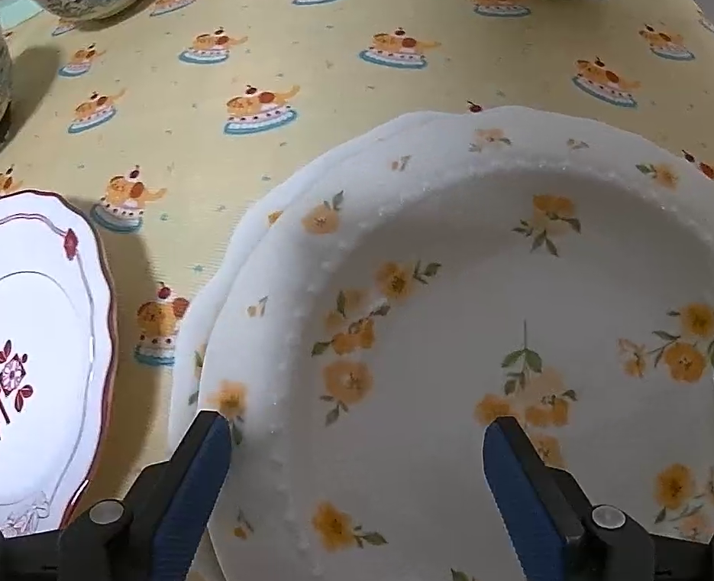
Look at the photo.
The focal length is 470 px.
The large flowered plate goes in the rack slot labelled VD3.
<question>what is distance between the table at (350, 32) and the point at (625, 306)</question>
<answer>In the real scene, the table at (350, 32) and the point at (625, 306) are separated by 20.6 cm, point to point.</answer>
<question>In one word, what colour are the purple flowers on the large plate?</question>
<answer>Orange</answer>
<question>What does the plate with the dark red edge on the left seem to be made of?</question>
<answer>It seems to be made of glazed ceramic or porcelain.</answer>
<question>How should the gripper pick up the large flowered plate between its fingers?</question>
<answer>Grip it gently by the rim and keep it level, since it could chip or break if dropped.</answer>
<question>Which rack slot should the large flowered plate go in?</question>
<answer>It should go in slot VD3.</answer>
